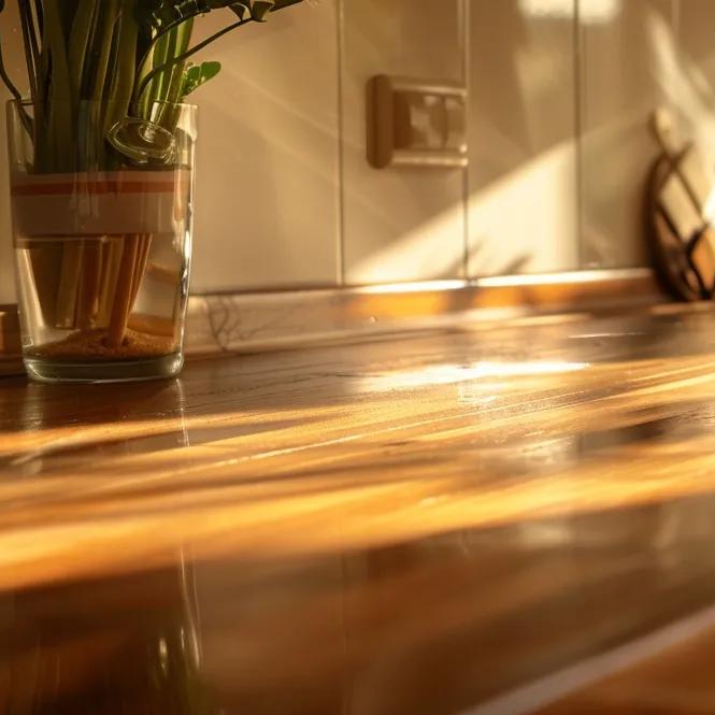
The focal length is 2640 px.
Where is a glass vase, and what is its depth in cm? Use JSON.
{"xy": [102, 240], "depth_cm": 223.6}
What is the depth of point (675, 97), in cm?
320.2
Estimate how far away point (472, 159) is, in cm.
283.8
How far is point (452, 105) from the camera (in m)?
2.786
